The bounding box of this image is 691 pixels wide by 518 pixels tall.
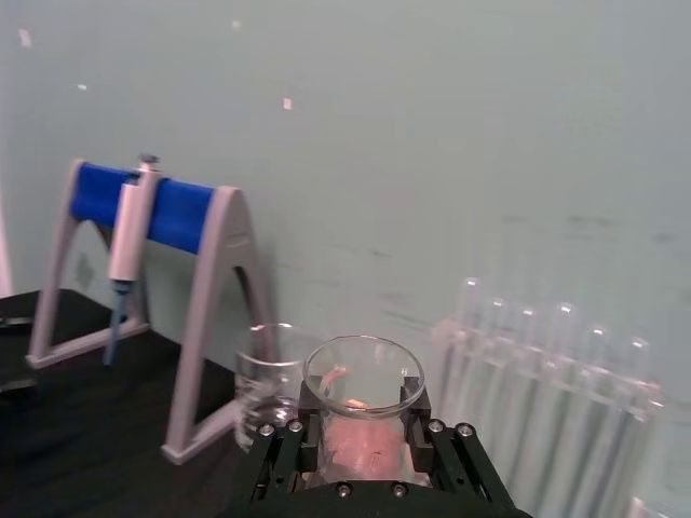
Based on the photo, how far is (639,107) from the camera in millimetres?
296

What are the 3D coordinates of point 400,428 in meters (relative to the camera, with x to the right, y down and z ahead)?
(0.019, 0.057, 0.143)

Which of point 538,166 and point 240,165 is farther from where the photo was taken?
point 240,165

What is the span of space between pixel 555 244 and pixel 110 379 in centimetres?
55.0

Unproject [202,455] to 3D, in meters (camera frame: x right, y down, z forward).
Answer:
(-0.147, 0.206, 0.442)

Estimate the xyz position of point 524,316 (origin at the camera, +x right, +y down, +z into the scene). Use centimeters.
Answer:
(15.7, 5.0, 36.7)

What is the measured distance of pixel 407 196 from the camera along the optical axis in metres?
0.408

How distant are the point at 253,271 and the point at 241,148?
0.527 ft

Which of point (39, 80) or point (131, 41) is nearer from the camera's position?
point (131, 41)

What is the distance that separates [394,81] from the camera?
1.287 feet

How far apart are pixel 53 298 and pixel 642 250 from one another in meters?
0.660

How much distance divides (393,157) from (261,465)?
1.092 ft

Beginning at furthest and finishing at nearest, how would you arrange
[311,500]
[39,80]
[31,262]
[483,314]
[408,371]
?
1. [31,262]
2. [39,80]
3. [483,314]
4. [408,371]
5. [311,500]

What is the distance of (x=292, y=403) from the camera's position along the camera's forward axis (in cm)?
43.3

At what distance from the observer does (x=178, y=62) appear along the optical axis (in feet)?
1.801

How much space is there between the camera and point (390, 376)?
164mm

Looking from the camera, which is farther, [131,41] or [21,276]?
[21,276]

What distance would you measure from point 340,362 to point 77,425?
1.460 feet

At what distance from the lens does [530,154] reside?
1.117ft

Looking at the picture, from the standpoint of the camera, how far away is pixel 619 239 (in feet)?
1.042

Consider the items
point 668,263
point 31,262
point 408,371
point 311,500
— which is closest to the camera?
point 311,500

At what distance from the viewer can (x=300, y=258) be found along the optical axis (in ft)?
1.633

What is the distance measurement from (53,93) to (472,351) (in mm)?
801
